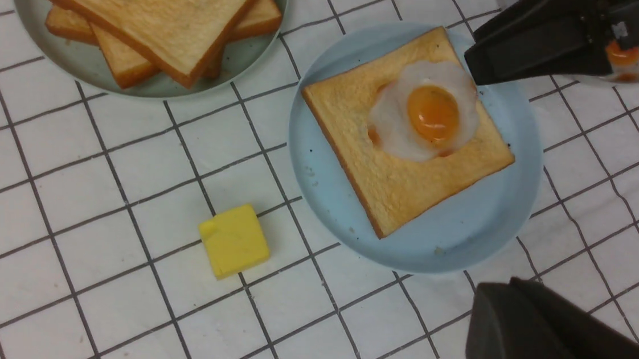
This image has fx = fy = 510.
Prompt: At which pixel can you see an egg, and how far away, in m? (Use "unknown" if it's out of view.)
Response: 425,115, 0.358 m

